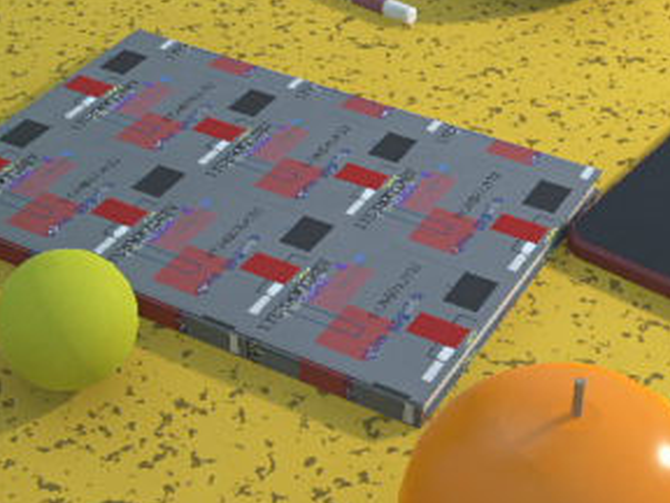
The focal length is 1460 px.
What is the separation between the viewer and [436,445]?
1.134 feet

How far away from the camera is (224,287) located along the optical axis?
18.67 inches

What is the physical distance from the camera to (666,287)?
482 millimetres

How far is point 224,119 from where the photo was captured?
0.555 m

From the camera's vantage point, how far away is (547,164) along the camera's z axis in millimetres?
532

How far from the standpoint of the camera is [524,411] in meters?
0.339

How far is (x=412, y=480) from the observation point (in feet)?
1.143

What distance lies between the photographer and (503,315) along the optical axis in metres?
0.477

